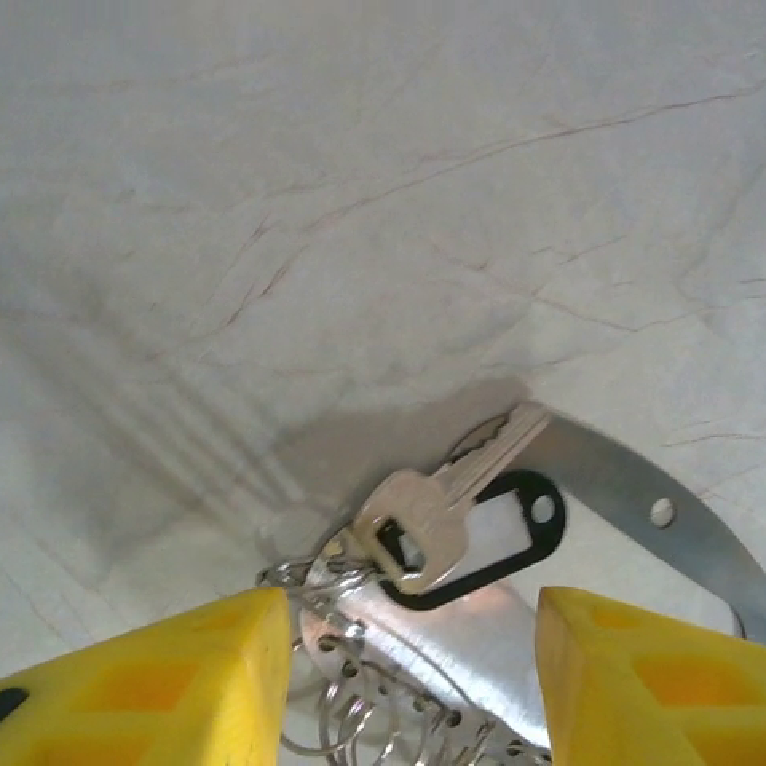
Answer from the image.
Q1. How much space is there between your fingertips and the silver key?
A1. 48 millimetres

